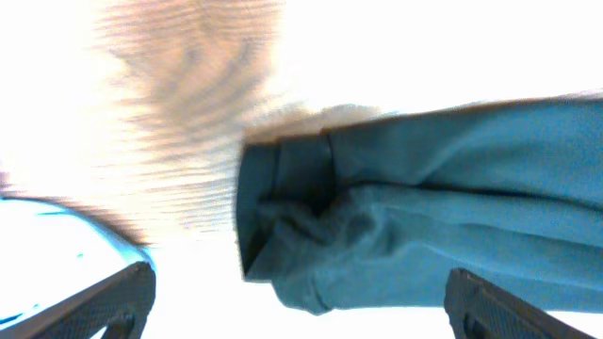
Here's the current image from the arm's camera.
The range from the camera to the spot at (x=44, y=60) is 0.17 m.
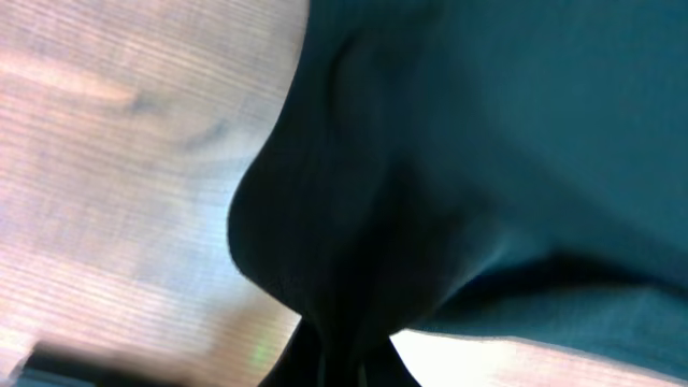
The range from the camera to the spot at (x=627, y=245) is 0.17 m.
